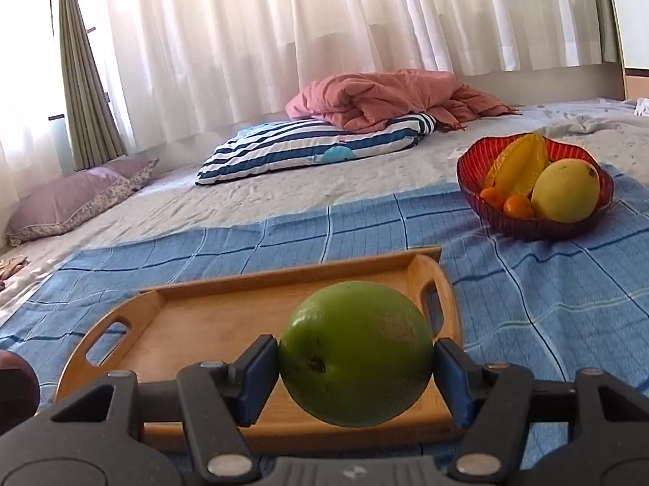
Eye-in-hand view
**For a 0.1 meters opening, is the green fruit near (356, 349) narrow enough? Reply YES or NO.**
YES

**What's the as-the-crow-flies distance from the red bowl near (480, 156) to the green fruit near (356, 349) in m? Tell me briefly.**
The distance from the red bowl near (480, 156) to the green fruit near (356, 349) is 0.533 meters.

